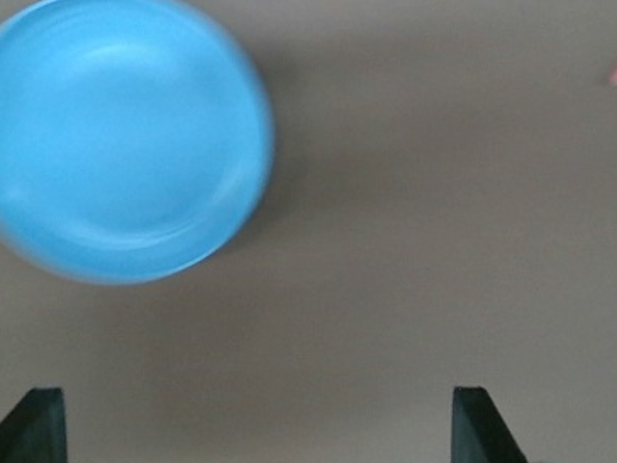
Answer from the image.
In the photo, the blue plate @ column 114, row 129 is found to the left of the gripper.
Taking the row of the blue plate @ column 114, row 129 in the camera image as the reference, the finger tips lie below it.
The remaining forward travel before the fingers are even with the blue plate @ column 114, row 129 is 11.1 in.
